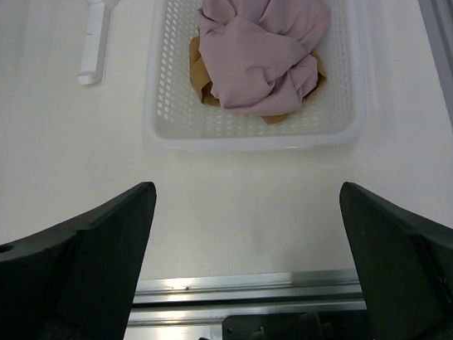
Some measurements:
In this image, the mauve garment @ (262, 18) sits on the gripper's right.
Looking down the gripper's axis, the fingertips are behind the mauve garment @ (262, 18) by 0.296m.
